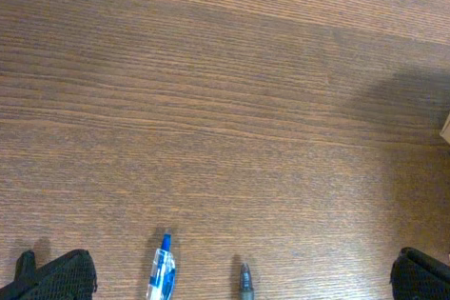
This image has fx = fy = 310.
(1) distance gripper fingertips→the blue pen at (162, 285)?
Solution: 5.2 inches.
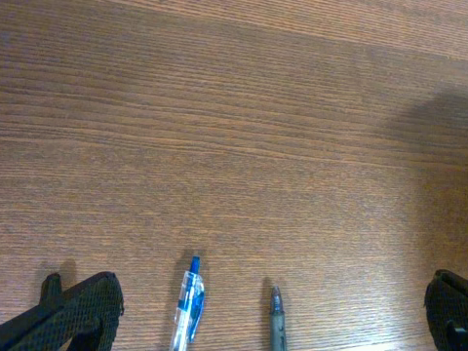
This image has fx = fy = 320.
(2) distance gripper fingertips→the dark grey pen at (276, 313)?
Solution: 5.4 inches.
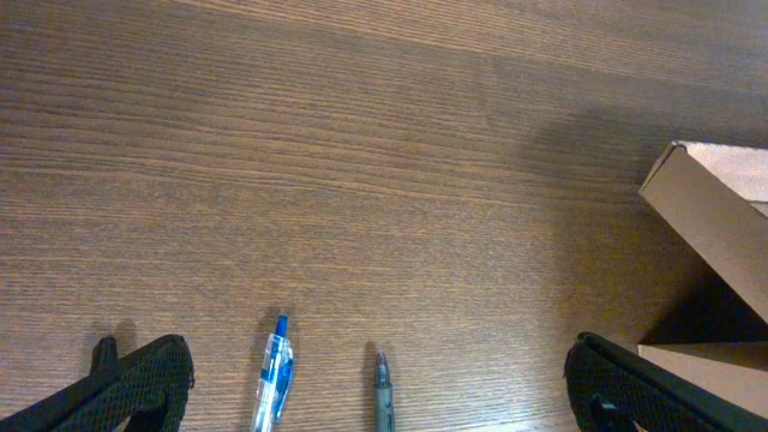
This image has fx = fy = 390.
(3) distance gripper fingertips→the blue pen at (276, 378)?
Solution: 5.2 inches.
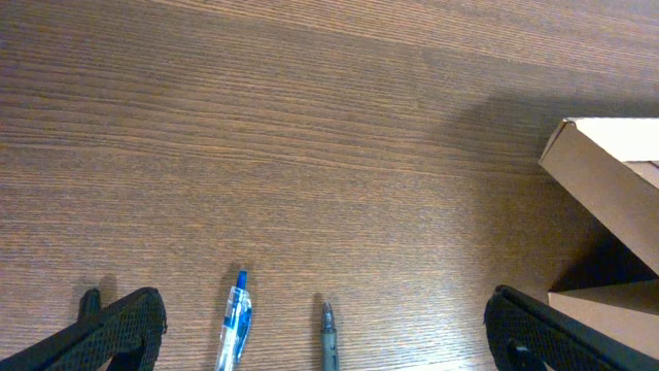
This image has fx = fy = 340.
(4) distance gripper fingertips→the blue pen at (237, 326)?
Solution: 5.2 inches.
